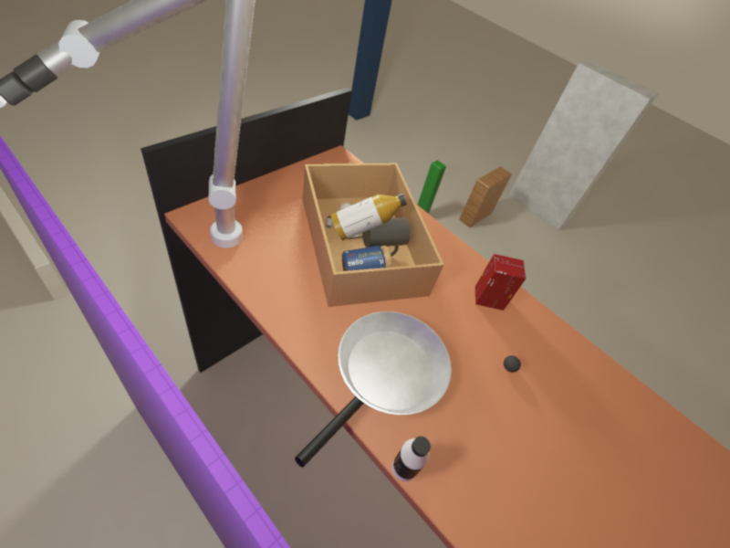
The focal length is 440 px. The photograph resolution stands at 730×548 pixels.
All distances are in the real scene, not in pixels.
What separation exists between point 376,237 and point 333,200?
0.839ft

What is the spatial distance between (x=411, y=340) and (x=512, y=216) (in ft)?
6.641

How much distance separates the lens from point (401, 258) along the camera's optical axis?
1.155 m

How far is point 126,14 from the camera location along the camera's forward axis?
0.726 metres

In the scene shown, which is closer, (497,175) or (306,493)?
(306,493)

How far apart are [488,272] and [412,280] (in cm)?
18.9

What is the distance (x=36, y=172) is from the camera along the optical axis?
91.63 inches

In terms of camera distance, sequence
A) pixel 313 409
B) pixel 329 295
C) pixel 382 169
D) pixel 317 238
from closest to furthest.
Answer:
pixel 329 295 < pixel 317 238 < pixel 382 169 < pixel 313 409

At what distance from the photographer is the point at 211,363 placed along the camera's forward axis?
177.9cm

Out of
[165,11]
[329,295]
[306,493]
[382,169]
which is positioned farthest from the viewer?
[306,493]

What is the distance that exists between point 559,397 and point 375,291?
1.550 ft

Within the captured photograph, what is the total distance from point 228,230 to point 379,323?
0.429 m

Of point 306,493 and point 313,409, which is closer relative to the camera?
point 306,493

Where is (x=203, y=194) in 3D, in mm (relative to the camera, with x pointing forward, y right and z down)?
(1172, -433, -212)

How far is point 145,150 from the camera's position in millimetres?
979

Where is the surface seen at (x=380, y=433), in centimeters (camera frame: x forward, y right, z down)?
(84.8, 3.1, 31.0)

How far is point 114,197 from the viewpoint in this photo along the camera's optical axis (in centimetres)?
230.4

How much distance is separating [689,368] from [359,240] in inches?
80.43

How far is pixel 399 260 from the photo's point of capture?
1.149m

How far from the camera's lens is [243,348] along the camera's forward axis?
1.870 m

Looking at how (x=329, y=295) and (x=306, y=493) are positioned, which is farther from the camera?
(x=306, y=493)

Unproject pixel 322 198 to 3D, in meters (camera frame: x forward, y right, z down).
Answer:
(1.254, -0.122, -0.217)

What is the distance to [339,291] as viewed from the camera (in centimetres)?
98.3
